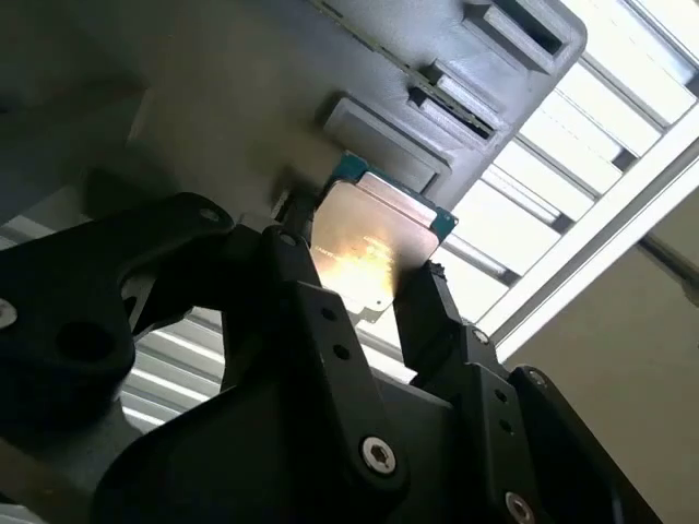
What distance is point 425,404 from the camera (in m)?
0.088

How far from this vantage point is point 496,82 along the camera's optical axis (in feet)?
0.587

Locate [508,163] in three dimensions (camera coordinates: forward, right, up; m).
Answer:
(0.206, 0.076, 0.047)

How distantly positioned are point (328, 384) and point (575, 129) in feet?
0.611

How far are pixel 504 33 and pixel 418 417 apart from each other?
5.36 inches

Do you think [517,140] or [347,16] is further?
[517,140]

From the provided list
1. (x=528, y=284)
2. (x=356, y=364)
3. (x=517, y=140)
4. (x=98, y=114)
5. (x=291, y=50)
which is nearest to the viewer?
(x=356, y=364)

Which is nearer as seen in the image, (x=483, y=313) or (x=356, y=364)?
(x=356, y=364)

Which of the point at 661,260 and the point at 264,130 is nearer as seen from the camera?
the point at 264,130

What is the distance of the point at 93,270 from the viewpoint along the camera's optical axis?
7.3cm

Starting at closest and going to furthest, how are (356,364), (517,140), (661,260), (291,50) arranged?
(356,364), (291,50), (517,140), (661,260)

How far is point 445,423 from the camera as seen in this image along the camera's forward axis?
8.6cm

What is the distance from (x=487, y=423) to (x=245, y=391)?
0.046 meters

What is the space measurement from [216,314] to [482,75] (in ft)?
0.611

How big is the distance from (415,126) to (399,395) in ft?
0.446

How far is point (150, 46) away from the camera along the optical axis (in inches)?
6.77

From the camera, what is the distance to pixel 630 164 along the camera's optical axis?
20.7 centimetres

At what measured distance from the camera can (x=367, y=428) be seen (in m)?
0.065

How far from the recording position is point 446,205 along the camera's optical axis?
0.681ft

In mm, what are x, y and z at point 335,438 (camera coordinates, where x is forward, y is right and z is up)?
(61, -2, -25)

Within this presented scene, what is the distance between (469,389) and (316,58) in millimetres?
142

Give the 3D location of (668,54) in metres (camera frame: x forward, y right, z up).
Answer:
(0.183, 0.137, 0.088)

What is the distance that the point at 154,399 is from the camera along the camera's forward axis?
0.286 m
